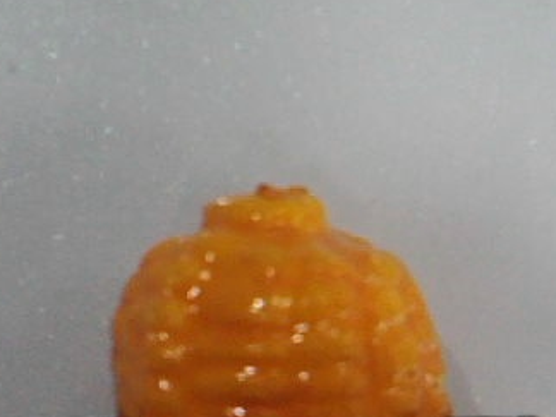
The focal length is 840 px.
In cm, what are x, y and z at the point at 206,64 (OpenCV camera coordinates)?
(-1.1, -2.3, 13.4)

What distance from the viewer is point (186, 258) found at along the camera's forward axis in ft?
0.32

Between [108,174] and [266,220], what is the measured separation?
0.04 m

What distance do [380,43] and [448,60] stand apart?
0.01m

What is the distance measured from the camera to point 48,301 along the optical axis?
5.35 inches

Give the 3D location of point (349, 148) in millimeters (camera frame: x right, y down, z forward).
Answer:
(11, -9, 134)

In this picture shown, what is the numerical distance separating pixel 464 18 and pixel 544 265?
41 millimetres

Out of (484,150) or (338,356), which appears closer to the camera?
(338,356)

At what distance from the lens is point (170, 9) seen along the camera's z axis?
0.13m

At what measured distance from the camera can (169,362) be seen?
0.310ft

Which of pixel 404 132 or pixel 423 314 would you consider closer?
pixel 423 314

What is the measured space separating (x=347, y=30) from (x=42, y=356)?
0.07 m

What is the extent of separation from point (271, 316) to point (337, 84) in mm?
51

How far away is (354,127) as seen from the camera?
0.13 meters

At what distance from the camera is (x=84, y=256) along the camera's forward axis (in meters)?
0.14

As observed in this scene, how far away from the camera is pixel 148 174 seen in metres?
0.14

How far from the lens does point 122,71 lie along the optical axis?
13.4 centimetres

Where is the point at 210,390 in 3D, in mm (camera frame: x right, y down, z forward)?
(-8, 20, 93)

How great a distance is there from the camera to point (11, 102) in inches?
5.32

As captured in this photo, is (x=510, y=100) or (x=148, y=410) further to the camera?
(x=510, y=100)

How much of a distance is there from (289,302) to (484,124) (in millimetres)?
54
